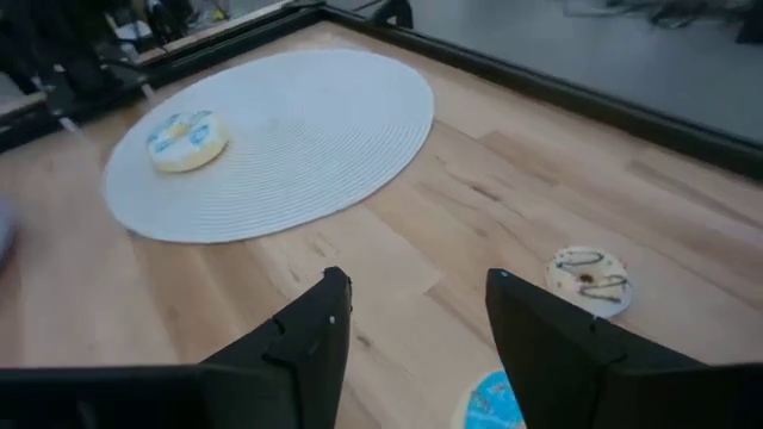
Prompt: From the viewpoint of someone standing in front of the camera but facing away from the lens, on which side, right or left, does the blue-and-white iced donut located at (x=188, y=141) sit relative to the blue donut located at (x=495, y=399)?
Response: left

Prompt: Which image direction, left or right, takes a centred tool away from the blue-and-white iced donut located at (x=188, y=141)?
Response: right

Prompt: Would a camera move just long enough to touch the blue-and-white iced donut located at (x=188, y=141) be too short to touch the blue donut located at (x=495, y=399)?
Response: no

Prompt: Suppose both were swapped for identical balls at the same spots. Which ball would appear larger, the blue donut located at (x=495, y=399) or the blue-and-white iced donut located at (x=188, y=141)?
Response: the blue donut

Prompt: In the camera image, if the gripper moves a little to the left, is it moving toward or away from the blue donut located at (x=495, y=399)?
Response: away from

